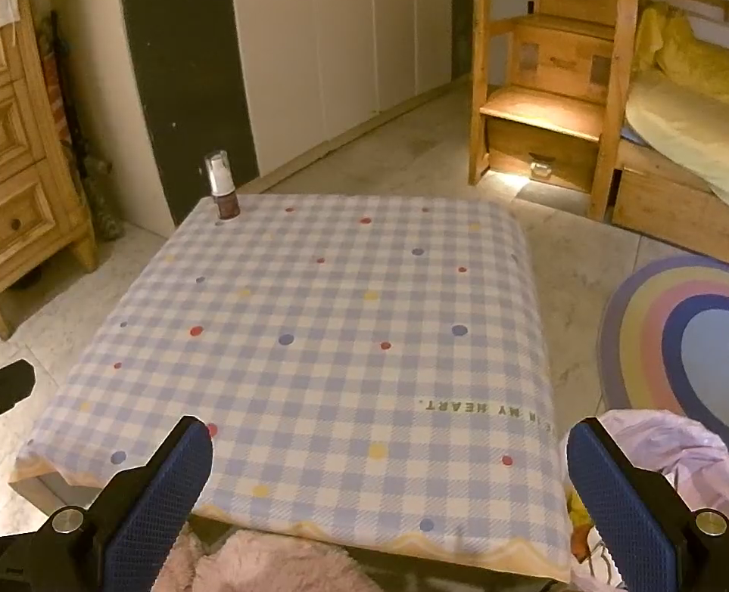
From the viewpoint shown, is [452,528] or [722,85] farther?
[722,85]

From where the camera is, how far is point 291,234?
581mm

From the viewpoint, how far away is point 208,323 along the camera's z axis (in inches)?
18.12

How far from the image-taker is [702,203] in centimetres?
108.1

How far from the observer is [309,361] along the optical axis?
0.411 meters

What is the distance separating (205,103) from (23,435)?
104.2 cm

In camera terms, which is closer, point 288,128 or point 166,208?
point 166,208

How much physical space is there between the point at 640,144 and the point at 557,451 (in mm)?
1163

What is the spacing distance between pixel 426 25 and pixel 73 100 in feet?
5.503

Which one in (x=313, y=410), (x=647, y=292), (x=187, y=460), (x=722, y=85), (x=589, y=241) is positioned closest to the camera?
(x=187, y=460)

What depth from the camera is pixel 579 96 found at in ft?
4.794

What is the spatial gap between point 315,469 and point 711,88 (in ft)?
7.102

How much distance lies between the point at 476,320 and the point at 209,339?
26.1 centimetres

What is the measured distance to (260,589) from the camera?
252 millimetres

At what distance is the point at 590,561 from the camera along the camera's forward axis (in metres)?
0.427

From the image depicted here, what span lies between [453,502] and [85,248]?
138.3cm

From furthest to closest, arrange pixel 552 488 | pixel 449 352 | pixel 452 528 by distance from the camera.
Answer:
pixel 449 352
pixel 552 488
pixel 452 528

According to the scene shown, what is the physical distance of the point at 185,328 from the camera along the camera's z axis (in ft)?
1.498

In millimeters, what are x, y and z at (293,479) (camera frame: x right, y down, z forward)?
(-53, 133, 318)

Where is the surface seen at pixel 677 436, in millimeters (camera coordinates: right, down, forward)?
(399, 182, 482)

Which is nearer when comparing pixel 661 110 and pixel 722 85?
pixel 661 110

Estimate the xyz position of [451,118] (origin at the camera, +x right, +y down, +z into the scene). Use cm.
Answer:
(41.3, -85.9, 211.1)

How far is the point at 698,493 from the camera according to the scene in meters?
0.448
